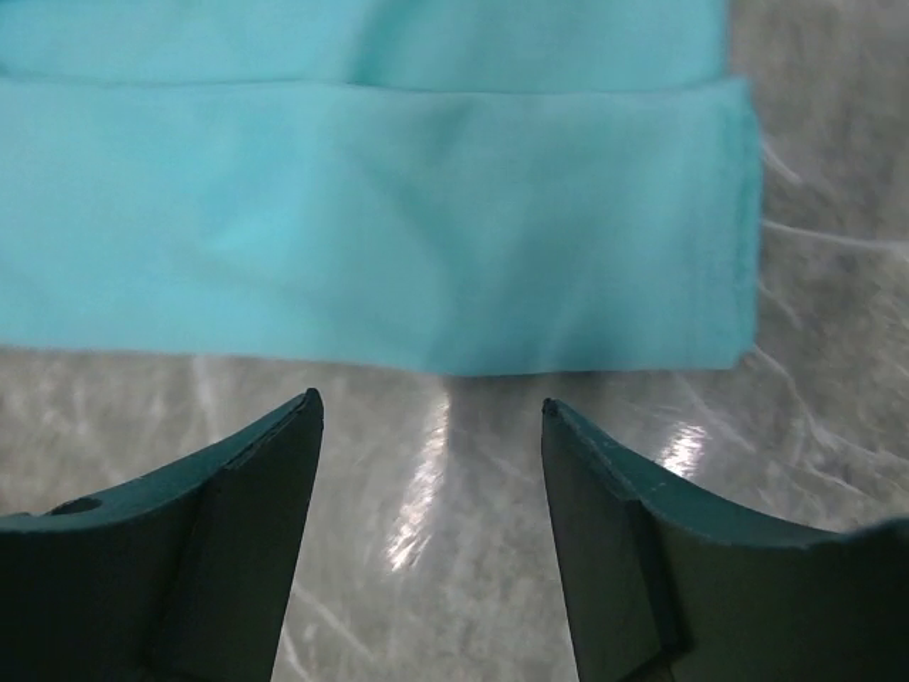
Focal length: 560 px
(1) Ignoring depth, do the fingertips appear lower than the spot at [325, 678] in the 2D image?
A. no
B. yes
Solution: A
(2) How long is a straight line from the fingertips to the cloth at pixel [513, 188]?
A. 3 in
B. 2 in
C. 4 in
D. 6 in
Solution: C
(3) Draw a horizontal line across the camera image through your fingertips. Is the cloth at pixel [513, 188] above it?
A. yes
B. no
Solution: A
